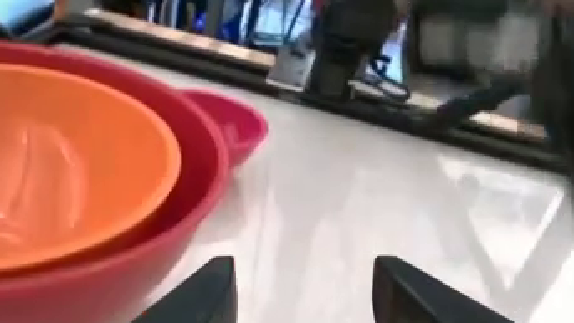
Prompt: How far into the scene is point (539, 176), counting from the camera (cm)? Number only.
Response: 70.3

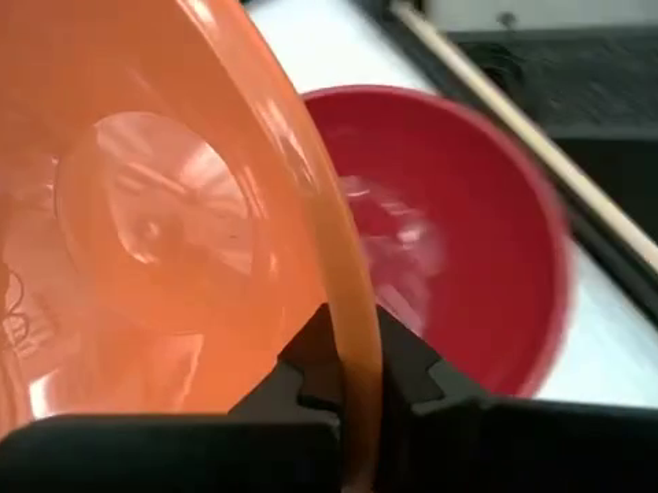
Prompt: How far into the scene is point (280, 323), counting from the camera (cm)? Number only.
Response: 12.4

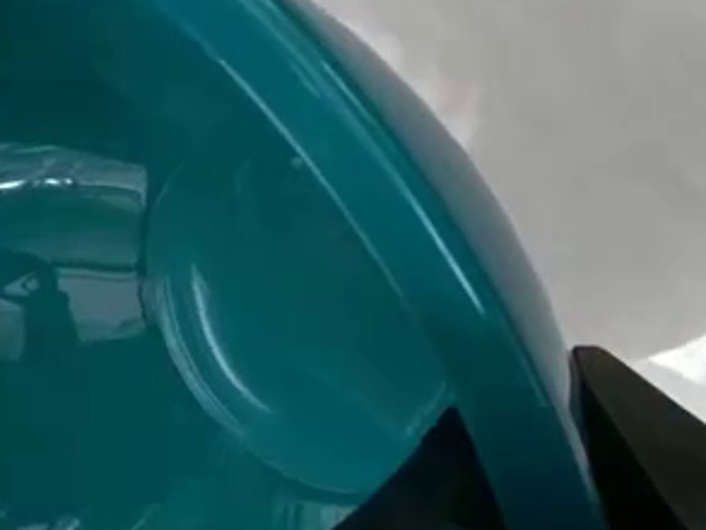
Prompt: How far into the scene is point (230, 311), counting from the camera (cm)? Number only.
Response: 14.7

